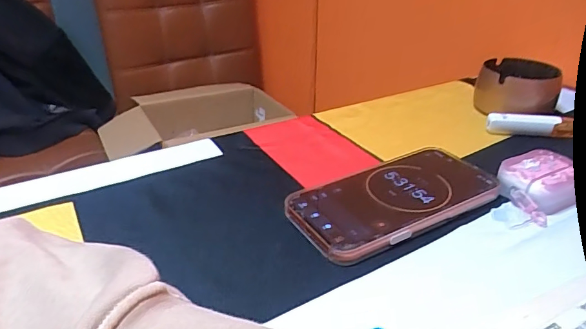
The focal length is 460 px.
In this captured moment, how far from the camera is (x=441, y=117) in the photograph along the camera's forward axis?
531 millimetres

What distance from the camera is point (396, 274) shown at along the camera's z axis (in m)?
0.30

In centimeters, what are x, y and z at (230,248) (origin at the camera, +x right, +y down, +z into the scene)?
(-4.4, 5.9, 32.4)

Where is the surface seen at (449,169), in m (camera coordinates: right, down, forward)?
(0.133, 0.005, 0.389)

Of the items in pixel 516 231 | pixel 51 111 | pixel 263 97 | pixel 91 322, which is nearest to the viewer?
pixel 91 322

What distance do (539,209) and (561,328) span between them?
12.6cm

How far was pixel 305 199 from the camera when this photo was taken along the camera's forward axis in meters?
0.36

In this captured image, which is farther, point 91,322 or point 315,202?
point 315,202

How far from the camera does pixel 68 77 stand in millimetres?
1189

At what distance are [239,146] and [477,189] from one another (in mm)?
225

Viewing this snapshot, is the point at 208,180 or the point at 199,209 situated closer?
the point at 199,209

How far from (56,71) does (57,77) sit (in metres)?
0.01

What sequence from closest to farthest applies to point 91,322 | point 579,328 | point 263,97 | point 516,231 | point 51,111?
point 91,322, point 579,328, point 516,231, point 263,97, point 51,111

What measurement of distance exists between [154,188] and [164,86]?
3.001 feet

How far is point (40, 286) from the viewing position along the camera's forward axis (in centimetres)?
21.5

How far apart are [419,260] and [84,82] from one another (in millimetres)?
1151

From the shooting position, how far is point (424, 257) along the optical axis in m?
0.31

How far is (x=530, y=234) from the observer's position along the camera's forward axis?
335mm

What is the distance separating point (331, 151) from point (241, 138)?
0.314ft

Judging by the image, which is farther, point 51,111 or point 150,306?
point 51,111

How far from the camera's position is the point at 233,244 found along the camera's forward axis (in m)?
0.33

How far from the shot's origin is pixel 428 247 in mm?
323

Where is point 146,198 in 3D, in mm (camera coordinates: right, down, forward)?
(-120, 28, 374)
